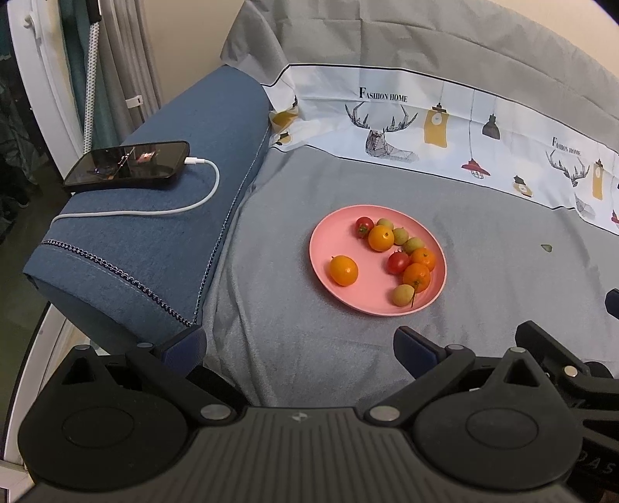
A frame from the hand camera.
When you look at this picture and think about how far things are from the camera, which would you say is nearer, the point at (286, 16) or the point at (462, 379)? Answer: the point at (462, 379)
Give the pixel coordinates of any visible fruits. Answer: (399, 255)
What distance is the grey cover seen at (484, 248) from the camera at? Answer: about 0.431 meters
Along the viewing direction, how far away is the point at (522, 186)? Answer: about 0.546 meters
